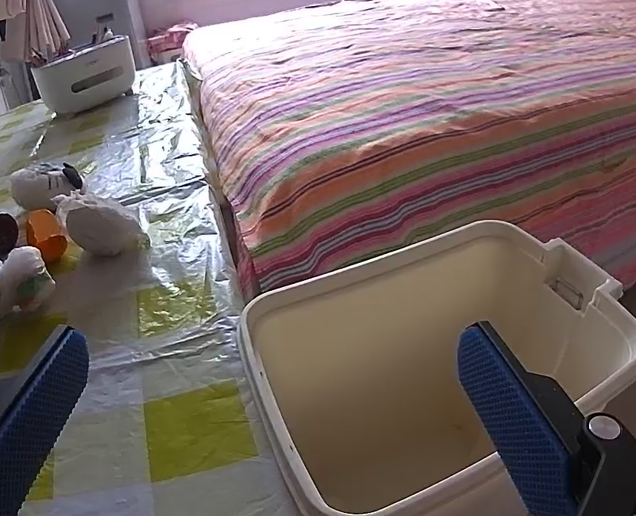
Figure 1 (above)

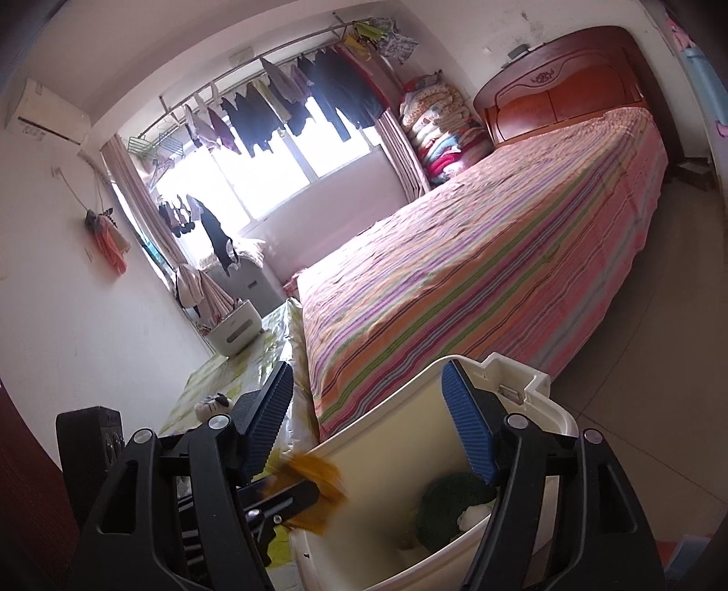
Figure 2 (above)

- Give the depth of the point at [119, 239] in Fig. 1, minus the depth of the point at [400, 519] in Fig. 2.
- 10.9 cm
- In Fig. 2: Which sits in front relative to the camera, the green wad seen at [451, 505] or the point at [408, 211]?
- The green wad seen at [451, 505]
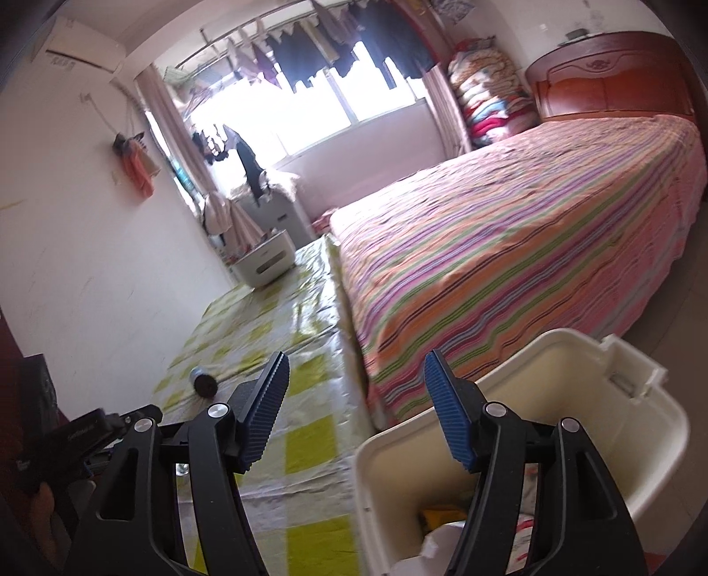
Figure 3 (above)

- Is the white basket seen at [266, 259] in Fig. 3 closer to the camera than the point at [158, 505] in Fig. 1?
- No
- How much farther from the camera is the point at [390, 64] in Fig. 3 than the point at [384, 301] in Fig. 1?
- 163.3 cm
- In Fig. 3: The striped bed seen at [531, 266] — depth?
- ~32.5 cm
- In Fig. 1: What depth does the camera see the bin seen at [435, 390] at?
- ~37.5 cm
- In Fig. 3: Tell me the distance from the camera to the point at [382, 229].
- ~74.5 cm
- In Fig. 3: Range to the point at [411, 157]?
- ~262.3 cm
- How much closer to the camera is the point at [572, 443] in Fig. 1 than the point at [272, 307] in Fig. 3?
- 55.0 cm
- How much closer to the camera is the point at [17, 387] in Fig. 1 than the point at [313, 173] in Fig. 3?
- 248.7 cm
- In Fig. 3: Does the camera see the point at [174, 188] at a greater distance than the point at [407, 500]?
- Yes
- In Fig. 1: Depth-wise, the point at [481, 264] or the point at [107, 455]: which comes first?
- The point at [107, 455]
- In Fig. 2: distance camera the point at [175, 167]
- ~207.2 cm
